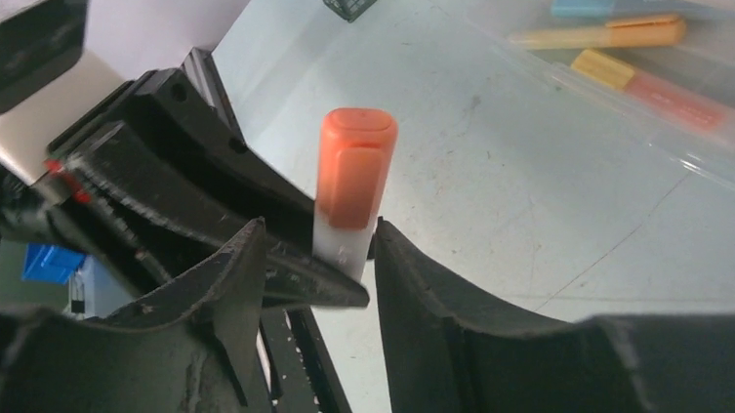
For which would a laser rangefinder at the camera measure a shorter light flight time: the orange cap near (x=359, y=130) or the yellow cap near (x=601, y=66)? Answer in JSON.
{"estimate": "the orange cap"}

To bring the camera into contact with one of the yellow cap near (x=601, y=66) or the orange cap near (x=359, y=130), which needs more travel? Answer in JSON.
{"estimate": "the yellow cap"}

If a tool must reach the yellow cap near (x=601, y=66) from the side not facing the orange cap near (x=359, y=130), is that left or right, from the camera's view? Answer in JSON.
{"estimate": "right"}

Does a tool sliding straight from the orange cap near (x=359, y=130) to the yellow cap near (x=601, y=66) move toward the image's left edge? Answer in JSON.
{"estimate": "no"}

